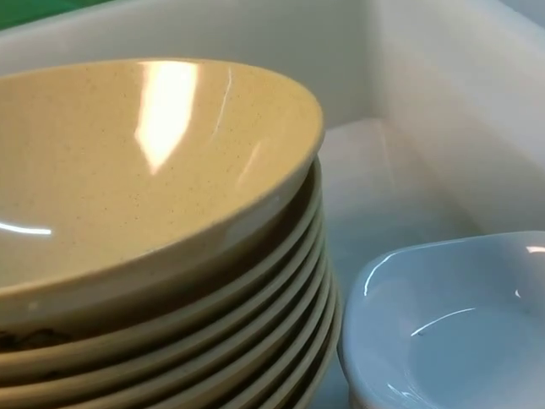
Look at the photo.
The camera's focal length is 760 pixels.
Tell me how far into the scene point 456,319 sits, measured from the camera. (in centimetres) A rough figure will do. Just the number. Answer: 35
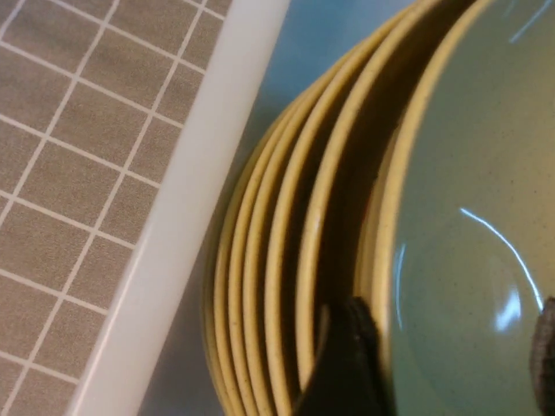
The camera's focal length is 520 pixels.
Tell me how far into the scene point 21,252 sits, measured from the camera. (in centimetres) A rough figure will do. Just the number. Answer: 29
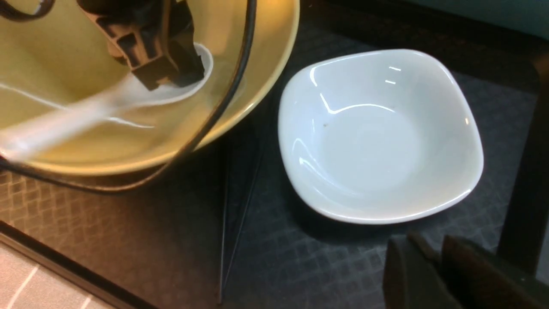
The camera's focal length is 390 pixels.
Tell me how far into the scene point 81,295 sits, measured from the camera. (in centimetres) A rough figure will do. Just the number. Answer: 26
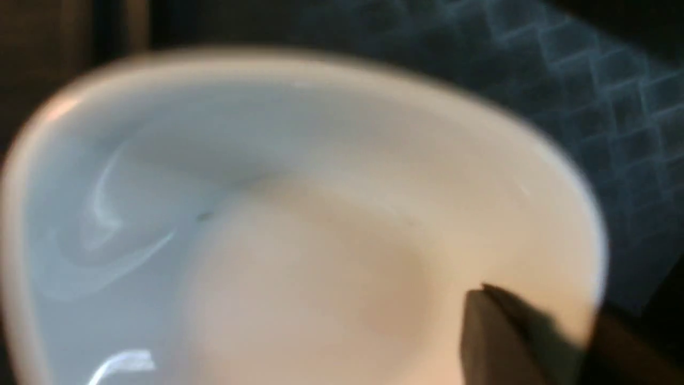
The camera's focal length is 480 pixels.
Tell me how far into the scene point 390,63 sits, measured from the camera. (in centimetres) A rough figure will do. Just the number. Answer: 13
